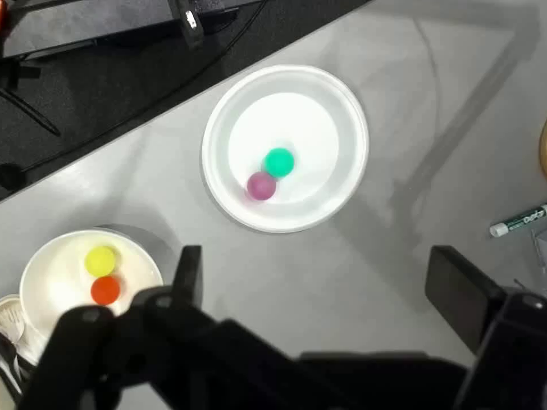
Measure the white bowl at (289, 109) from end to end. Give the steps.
Actual size ≈ 22.1 cm
Edges: (285, 65), (285, 232)
Apparent size = 232 - 65 = 167 px
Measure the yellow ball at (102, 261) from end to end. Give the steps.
Actual size ≈ 4.0 cm
Edges: (84, 261), (115, 261)
Apparent size = 115 - 84 = 31 px
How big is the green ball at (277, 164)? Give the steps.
Actual size ≈ 3.9 cm
Edges: (268, 173), (290, 152)
Apparent size = sqrt((290 - 268)^2 + (173 - 152)^2) = 30 px
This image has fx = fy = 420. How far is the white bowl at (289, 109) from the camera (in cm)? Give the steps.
Distance = focal length * actual size / apparent size = 420 * 22.1 / 167 = 55.6 cm
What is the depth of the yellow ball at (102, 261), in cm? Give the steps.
Distance = focal length * actual size / apparent size = 420 * 4.0 / 31 = 54.2 cm
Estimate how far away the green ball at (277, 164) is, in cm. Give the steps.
Distance = focal length * actual size / apparent size = 420 * 3.9 / 30 = 54.6 cm
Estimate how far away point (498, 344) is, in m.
0.091
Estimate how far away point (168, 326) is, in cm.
10.6
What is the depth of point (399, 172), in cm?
60.4
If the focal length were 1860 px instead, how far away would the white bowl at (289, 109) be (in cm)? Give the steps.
Distance = focal length * actual size / apparent size = 1860 * 22.1 / 167 = 246.1 cm
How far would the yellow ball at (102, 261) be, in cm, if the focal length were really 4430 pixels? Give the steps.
Distance = focal length * actual size / apparent size = 4430 * 4.0 / 31 = 571.6 cm
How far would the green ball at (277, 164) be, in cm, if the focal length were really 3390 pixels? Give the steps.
Distance = focal length * actual size / apparent size = 3390 * 3.9 / 30 = 440.7 cm
